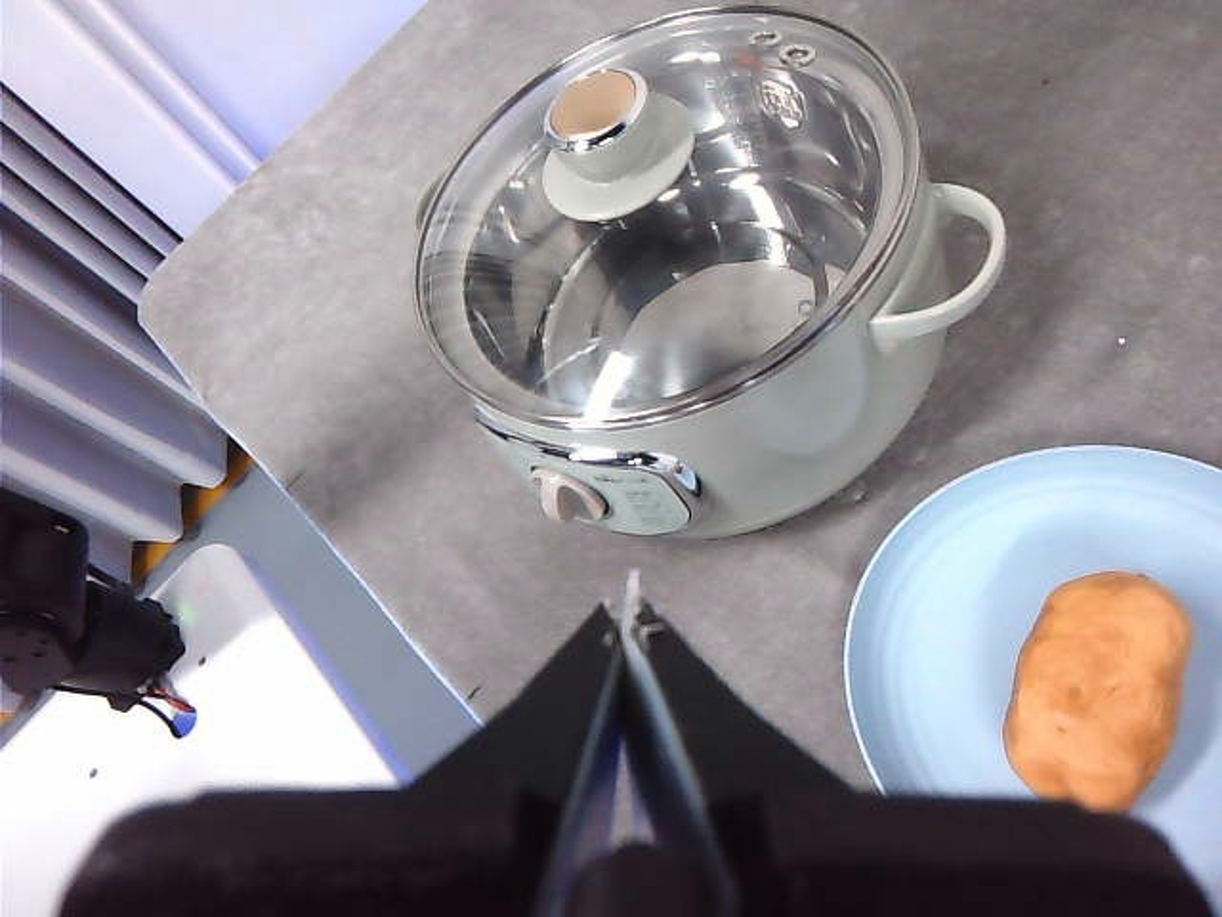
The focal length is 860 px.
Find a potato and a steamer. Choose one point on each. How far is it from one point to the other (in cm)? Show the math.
Potato: at (1100, 688), depth ≈ 31.0 cm
Steamer: at (762, 411), depth ≈ 35.0 cm
Offset across the image ≈ 15.3 cm
Depth offset = 35.0 − 31.0 = 4.0 cm
Total distance = √(offset across the image² + depth offset²) = √(15.3² + 4.0²) = 15.8 cm
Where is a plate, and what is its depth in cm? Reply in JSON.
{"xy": [936, 593], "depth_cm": 39.3}
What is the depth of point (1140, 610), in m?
0.315
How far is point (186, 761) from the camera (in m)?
0.511
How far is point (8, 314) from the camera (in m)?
1.285
